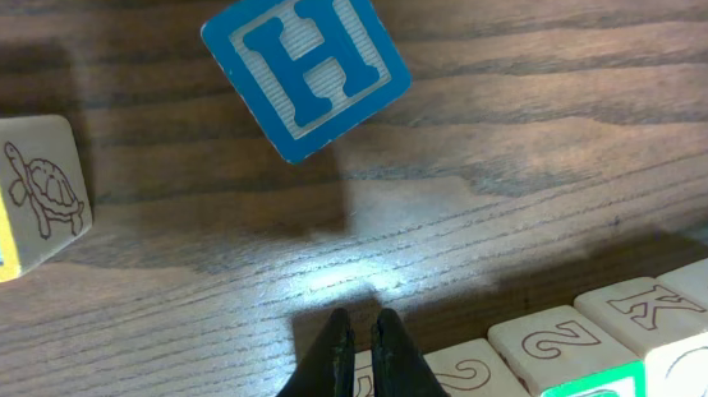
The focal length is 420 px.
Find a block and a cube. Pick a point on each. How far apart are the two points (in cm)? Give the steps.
Block: at (298, 42), depth ~ 7.7 cm
Cube: at (579, 370), depth ~ 10.9 cm
Gap in the image plane ~ 10.3 cm
Depth gap = 10.9 - 7.7 = 3.2 cm
Straight-line distance = sqrt(gap in the image plane**2 + depth gap**2) = sqrt(10.3**2 + 3.2**2) = 10.8 cm
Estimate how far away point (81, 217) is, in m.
0.10
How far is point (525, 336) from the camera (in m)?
0.13
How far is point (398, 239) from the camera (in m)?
0.12
